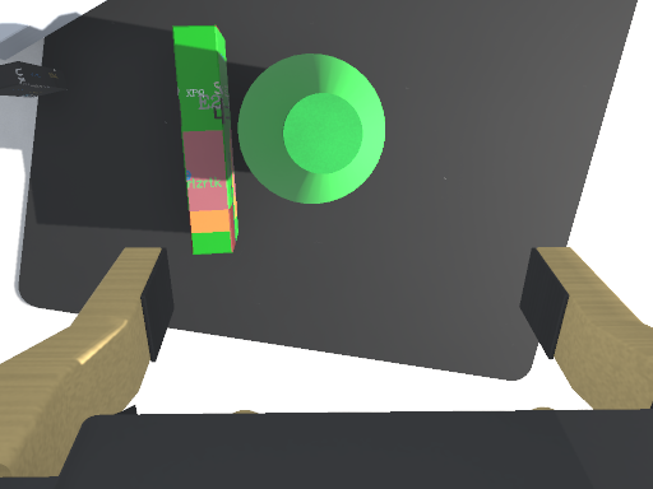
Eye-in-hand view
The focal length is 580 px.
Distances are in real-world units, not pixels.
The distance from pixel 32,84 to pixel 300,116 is 0.193 meters.
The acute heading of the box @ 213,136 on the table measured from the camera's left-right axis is 88°.
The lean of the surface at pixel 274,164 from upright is 30°.
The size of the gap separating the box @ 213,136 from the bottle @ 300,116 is 0.011 meters.
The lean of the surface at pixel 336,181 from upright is 30°.
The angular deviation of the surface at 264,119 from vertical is 30°.
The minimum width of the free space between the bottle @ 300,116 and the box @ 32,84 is 0.117 meters.
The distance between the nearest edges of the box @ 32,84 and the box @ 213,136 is 0.079 meters.
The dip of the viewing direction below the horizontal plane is 77°.
